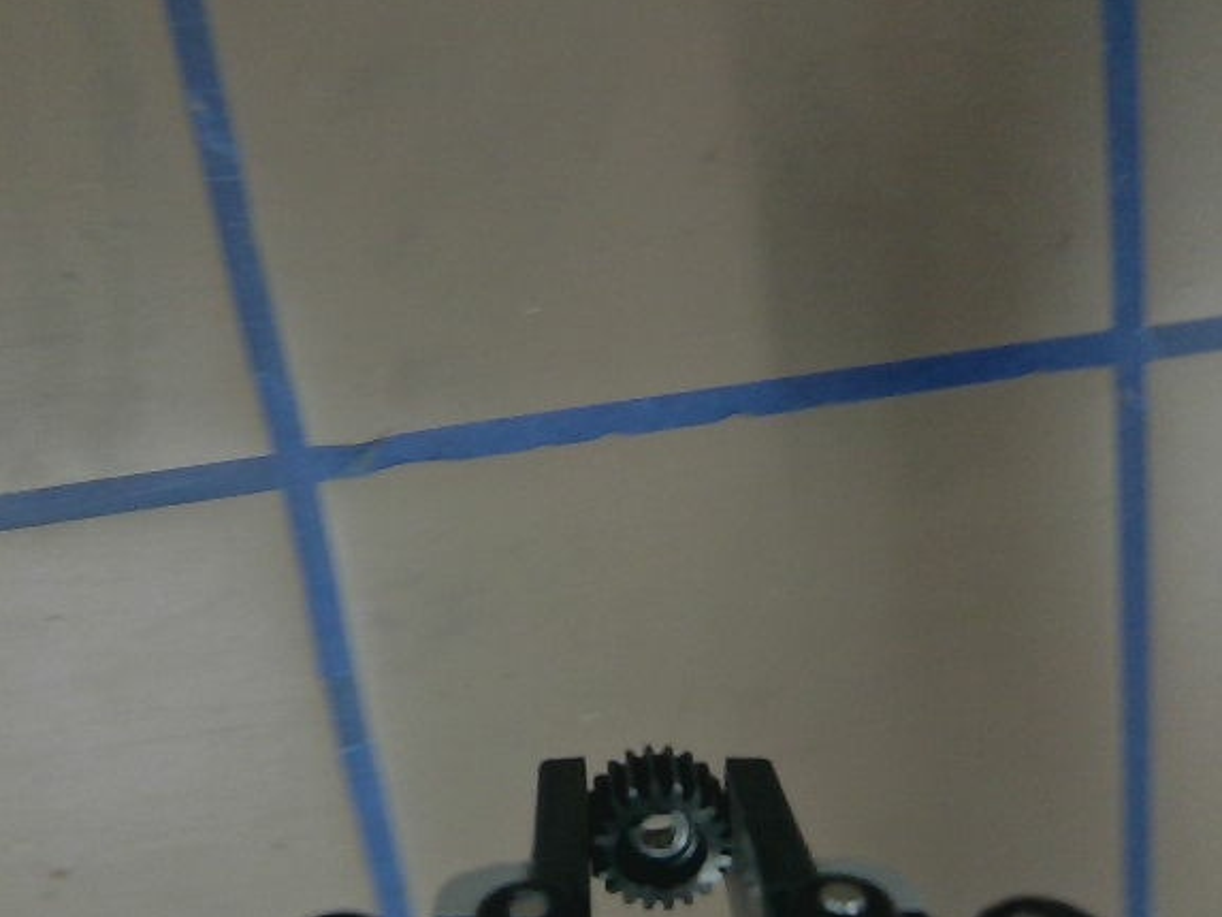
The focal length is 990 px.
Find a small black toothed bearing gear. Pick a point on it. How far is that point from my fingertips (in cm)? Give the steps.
Where the fingertips would meet: pixel (655, 822), depth ≈ 16.0 cm
Small black toothed bearing gear: pixel (660, 826), depth ≈ 14.6 cm
Ahead = object depth - fingertip depth = 14.6 - 16.0 = -1.4 cm
Right of the fingertips ≈ 0.0 cm
Down from the fingertips ≈ -0.4 cm
Straight-line distance = √(ahead² + right² + down²) = √((-1.4)² + 0.0² + (-0.4)²) = 1.5 cm
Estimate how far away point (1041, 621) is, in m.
0.30
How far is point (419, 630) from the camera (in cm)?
28.3
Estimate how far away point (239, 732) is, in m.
0.28
